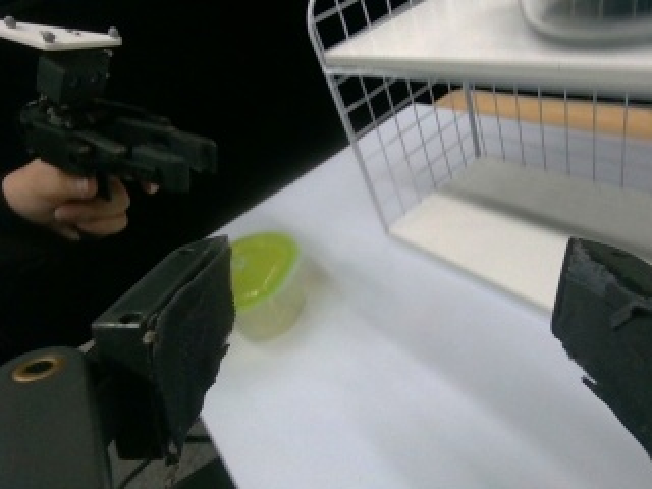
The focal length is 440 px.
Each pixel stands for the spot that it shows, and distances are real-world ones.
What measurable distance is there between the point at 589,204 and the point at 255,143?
32.13 inches

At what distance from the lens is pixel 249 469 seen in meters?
0.324

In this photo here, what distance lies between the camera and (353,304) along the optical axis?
0.415 m

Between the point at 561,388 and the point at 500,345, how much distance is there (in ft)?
0.171

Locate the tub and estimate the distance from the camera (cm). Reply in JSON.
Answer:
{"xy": [265, 280], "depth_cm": 39.8}

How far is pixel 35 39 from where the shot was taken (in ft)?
1.040

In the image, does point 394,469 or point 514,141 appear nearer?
point 394,469

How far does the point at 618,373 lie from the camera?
0.243ft

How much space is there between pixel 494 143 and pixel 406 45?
0.280 metres

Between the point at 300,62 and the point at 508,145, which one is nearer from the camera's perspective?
the point at 508,145

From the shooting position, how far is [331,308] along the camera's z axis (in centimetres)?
42.3

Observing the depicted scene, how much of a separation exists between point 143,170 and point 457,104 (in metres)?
0.508

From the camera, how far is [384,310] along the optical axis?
0.395 metres

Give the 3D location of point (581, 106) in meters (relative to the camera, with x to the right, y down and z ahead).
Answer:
(0.318, -0.171, 0.531)

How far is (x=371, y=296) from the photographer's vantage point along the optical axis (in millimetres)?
416

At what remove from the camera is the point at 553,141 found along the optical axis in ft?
1.626

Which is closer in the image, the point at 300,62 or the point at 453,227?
the point at 453,227

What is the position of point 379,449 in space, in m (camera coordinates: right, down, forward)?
(0.037, 0.140, 0.301)
